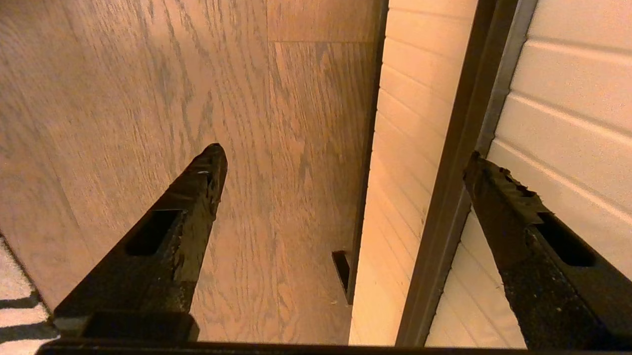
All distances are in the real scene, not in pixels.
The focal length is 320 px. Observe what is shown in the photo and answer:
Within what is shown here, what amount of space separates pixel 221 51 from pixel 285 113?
98 mm

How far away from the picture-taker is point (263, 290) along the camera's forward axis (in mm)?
536

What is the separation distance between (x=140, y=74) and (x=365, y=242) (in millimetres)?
301

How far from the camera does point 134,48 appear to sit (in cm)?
32.6

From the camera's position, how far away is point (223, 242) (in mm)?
471

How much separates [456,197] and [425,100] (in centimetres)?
7.7

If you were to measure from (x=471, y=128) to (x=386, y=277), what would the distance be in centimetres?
19.8

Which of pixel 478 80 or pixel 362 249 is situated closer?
pixel 478 80

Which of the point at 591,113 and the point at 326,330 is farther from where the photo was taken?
the point at 326,330

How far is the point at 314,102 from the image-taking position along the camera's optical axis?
0.391 m

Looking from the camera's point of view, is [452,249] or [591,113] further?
[452,249]

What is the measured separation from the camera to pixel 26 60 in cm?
31.3

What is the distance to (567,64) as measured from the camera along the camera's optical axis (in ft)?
0.363

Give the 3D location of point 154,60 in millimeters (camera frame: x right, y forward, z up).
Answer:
(-169, 336, 122)

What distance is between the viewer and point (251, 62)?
1.163ft

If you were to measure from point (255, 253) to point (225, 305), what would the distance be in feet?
0.399

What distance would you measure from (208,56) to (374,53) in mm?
185

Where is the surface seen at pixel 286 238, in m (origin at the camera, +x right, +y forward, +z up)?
(-0.045, 0.491, -0.093)

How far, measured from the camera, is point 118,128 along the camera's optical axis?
0.362m

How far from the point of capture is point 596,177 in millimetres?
105

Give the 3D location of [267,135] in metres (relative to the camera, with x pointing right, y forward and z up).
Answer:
(-0.061, 0.401, 0.052)

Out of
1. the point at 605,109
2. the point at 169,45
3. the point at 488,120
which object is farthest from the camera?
the point at 169,45

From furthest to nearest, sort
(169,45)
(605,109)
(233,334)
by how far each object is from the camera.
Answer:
(233,334)
(169,45)
(605,109)
